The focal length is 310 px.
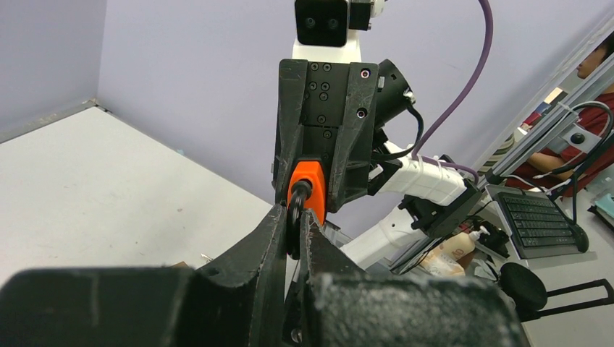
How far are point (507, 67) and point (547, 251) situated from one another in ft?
1.381

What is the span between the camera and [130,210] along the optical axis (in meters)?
0.690

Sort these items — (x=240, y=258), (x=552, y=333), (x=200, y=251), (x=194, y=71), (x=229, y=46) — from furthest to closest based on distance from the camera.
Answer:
1. (x=552, y=333)
2. (x=194, y=71)
3. (x=229, y=46)
4. (x=200, y=251)
5. (x=240, y=258)

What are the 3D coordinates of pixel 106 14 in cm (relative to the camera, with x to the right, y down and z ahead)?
(-50.8, -41.6, 79.1)

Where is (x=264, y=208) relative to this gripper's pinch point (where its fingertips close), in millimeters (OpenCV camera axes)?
(-111, 72, 744)

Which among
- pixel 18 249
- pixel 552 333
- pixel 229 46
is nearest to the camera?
pixel 18 249

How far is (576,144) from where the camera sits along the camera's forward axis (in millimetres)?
632

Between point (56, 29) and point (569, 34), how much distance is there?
3.616 feet

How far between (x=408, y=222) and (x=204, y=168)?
588mm

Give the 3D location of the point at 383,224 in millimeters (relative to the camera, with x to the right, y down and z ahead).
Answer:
(149, 90, 597)

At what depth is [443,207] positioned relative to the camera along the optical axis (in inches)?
20.80

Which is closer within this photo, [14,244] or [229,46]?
[14,244]

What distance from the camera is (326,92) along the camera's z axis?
0.816 ft

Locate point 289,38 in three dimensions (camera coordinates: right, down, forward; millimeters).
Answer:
(-36, -325, 732)

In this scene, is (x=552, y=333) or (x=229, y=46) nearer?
(x=229, y=46)

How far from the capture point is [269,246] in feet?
0.308

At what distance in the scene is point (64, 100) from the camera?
0.816m

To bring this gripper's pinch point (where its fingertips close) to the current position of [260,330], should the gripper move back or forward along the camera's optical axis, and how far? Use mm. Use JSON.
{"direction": "back", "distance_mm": 86}

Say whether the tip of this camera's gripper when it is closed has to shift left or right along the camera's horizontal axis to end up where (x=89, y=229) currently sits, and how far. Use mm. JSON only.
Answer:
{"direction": "left", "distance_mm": 423}

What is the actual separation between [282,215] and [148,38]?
86.7cm

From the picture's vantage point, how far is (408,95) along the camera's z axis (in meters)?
0.319

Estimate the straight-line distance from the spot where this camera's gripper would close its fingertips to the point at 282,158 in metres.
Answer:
0.057

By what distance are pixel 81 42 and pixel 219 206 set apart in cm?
52.8

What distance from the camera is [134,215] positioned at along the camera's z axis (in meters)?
0.686

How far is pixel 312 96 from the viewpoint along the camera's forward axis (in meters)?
0.251

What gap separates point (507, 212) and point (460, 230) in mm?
603

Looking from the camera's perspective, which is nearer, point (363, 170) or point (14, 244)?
point (363, 170)
